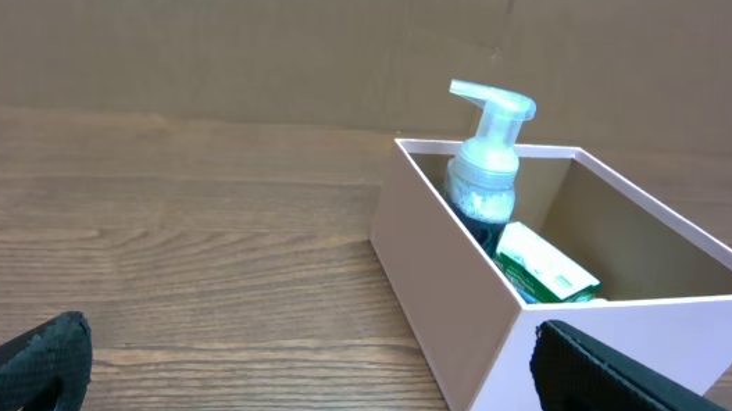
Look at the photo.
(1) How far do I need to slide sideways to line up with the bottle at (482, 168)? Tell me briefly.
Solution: Approximately 11.1 cm to the right.
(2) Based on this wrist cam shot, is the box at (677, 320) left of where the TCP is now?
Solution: no
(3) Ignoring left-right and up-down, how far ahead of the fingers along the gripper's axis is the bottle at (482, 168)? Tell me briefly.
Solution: Something like 20.0 cm.
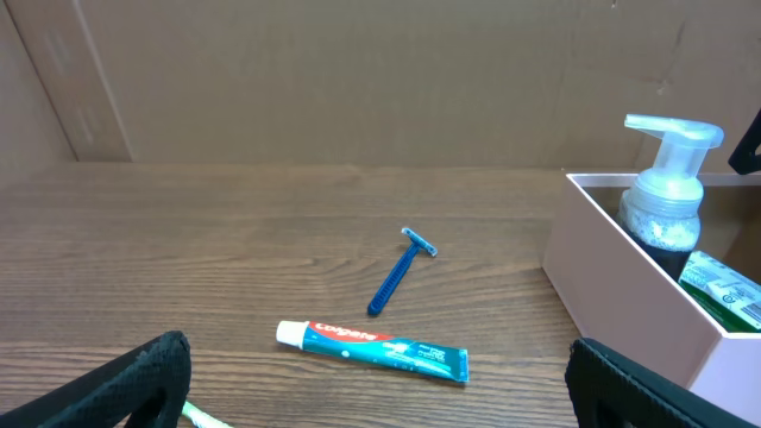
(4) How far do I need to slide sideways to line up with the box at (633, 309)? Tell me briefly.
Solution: Approximately 16.1 cm to the right.
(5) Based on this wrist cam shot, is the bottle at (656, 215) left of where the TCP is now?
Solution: no
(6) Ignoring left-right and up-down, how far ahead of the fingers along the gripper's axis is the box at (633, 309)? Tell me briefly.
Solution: Something like 12.3 cm.
